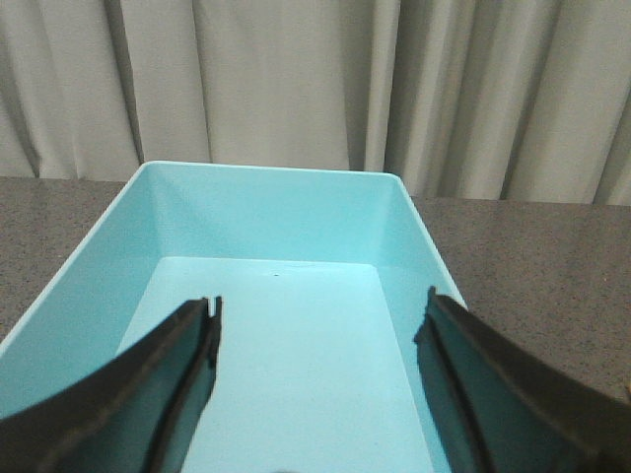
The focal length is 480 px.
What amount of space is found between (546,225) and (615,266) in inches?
3.93

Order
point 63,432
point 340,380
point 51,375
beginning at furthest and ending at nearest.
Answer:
point 340,380, point 51,375, point 63,432

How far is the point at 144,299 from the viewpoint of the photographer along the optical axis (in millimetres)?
423

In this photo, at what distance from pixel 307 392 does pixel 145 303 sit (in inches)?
6.57

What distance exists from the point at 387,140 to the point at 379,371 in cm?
38.4

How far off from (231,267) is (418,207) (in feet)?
0.93

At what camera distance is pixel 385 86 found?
2.007 ft

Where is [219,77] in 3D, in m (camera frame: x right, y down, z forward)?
(-0.120, -0.170, 0.601)

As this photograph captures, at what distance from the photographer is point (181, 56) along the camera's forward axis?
56.6cm

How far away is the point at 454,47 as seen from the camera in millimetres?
620

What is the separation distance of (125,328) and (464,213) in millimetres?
439

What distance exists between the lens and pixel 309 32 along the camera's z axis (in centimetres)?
56.7

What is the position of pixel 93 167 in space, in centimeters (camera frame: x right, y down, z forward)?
(-29.2, -6.2, 63.6)

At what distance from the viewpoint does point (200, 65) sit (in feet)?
1.95

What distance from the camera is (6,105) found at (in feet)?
1.97

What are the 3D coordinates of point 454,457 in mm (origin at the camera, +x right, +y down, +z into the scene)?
(27, 48, 97)

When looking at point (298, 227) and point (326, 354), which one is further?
point (298, 227)

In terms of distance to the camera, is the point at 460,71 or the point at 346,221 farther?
the point at 460,71

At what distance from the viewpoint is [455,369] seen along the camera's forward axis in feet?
0.32

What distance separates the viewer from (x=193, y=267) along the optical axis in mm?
471

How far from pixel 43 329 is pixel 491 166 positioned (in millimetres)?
575

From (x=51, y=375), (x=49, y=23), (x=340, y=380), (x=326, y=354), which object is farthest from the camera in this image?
(x=49, y=23)

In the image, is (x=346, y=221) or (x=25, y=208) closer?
(x=346, y=221)
